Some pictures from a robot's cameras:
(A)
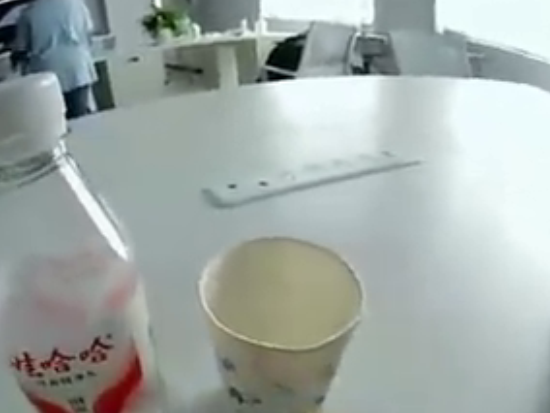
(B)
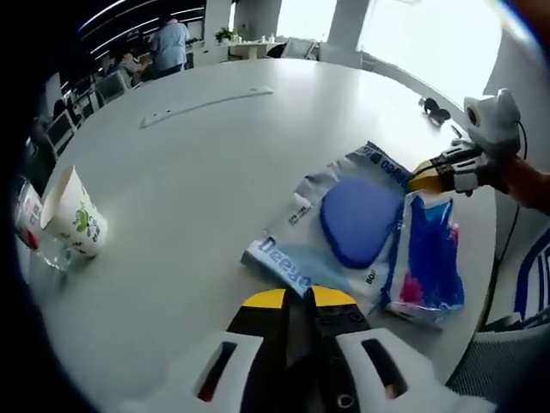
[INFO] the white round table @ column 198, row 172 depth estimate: 18.2 centimetres.
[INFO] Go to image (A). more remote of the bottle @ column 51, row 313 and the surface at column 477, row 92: The surface at column 477, row 92.
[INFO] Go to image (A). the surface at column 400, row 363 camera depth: 23.0 centimetres.
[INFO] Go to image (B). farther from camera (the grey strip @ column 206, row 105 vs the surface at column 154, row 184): The grey strip @ column 206, row 105.
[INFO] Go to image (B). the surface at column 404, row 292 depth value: 12.3 centimetres.
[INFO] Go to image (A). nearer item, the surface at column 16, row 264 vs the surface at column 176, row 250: The surface at column 16, row 264.
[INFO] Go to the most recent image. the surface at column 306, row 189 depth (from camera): 17.3 centimetres.
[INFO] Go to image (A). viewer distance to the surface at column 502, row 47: 213.8 centimetres.
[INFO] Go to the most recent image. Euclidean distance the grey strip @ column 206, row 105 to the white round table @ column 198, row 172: 20.4 centimetres.
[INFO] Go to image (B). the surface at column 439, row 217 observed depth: 15.5 centimetres.
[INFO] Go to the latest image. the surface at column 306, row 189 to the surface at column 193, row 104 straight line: 32.1 centimetres.
